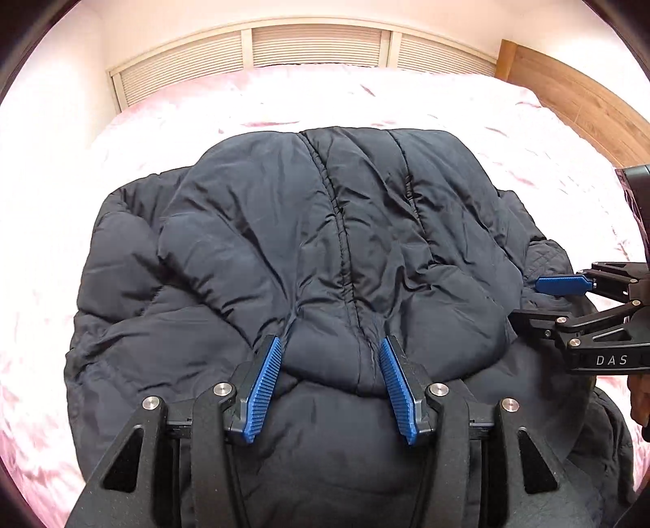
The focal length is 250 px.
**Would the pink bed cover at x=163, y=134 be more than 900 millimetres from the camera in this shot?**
No.

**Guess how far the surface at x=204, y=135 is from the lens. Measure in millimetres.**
Approx. 409 millimetres.

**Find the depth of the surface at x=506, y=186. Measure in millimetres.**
Approx. 379 millimetres.

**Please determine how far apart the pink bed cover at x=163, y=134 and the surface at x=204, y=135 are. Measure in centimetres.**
Approx. 15.3 centimetres.

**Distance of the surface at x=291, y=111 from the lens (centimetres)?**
Approx. 48.0 centimetres.

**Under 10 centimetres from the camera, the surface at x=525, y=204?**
No.

